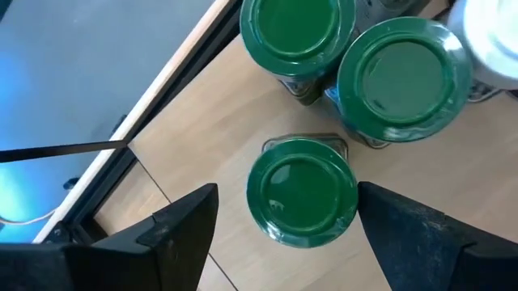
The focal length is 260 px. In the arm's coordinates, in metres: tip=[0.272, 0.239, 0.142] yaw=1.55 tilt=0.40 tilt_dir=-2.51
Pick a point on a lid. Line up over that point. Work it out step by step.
Lid: pixel (301, 188)
Where the gripper would land: (285, 193)
Error right in the picture ~ 0.008 m
Error up in the picture ~ 0.004 m
Picture right, in the arm's axes = (cos(yaw), sin(yaw)) = (cos(1.55), sin(1.55)) = (0.021, 1.000)
Picture up, in the arm's axes = (-sin(yaw), cos(yaw)) = (-1.000, 0.021)
Move = error right * picture right + error up * picture up = 0.008 * (0.021, 1.000) + 0.004 * (-1.000, 0.021) = (-0.004, 0.008) m
Target = tip + move = (0.272, 0.239) + (-0.004, 0.008) = (0.268, 0.247) m
Distance to move = sqrt((-0.004)**2 + 0.008**2) = 0.009 m
Already lined up (within 0.02 m)? 0.009 < 0.02, so yes
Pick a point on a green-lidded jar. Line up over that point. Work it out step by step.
Green-lidded jar: pixel (295, 31)
Where the gripper would land: (285, 193)
Error right in the picture ~ 0.006 m
Error up in the picture ~ 0.062 m
Picture right, in the arm's axes = (cos(yaw), sin(yaw)) = (cos(1.55), sin(1.55)) = (0.021, 1.000)
Picture up, in the arm's axes = (-sin(yaw), cos(yaw)) = (-1.000, 0.021)
Move = error right * picture right + error up * picture up = 0.006 * (0.021, 1.000) + 0.062 * (-1.000, 0.021) = (-0.062, 0.007) m
Target = tip + move = (0.272, 0.239) + (-0.062, 0.007) = (0.210, 0.246) m
Distance to move = sqrt((-0.062)**2 + 0.007**2) = 0.062 m
Already lined up (within 0.02 m)? 0.062 >= 0.02, so no
